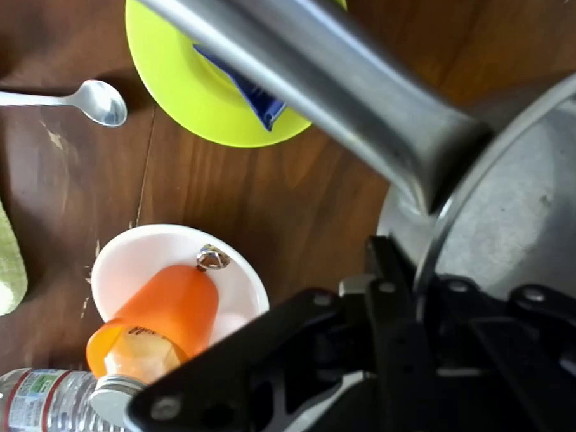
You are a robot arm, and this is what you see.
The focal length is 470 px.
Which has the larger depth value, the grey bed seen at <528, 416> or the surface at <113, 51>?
Not in the image

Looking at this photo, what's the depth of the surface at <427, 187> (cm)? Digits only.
13.1

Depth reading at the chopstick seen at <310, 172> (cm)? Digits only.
No chopstick visible

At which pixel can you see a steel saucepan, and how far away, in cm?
<503, 199>, 19.9 cm

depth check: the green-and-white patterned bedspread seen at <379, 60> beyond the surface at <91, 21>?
No green-and-white patterned bedspread in this image

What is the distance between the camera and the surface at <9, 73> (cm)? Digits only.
33.2

